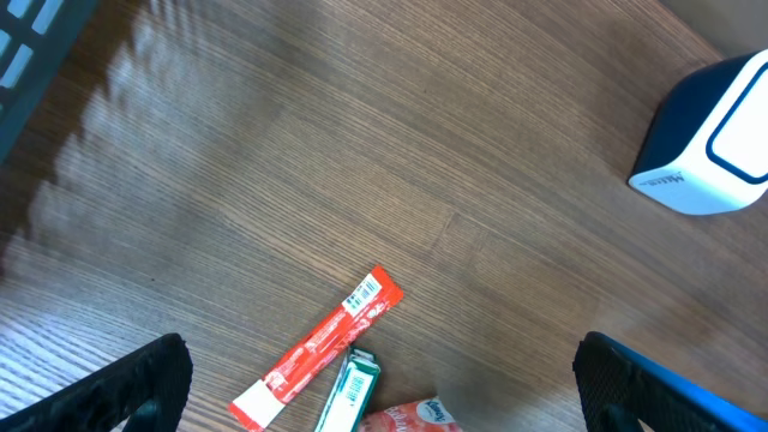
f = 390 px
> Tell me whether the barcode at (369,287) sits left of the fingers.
Yes.
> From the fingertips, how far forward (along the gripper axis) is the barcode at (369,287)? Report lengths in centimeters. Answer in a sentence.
In the pointing direction, the distance still to close between the jaws and the barcode at (369,287) is 18.4 cm.
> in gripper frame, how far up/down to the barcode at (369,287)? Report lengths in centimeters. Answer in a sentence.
The up/down offset of the barcode at (369,287) from the tool axis, in the gripper's frame, is 11.5 cm down.
